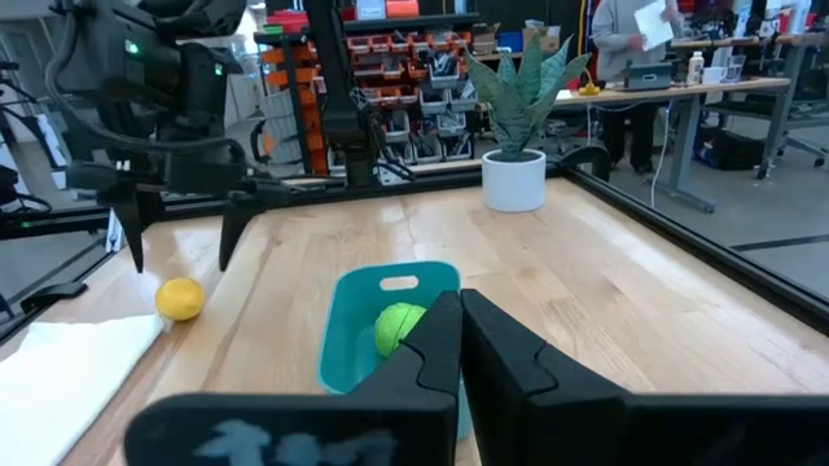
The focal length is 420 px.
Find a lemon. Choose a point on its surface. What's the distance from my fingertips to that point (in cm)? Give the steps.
Where the fingertips would meet: pixel (456, 305), depth ≈ 10.9 cm
Lemon: pixel (179, 295), depth ≈ 40.2 cm
Forward = object depth - fingertip depth = 40.2 - 10.9 = 29.3 cm
Right of the fingertips ≈ -23.9 cm
Down from the fingertips ≈ 4.1 cm
Total distance = √(forward² + right² + down²) = √(29.3² + (-23.9)² + 4.1²) = 38.0 cm
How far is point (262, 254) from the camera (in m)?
0.539
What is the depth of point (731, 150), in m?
3.148
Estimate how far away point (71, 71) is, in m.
0.296
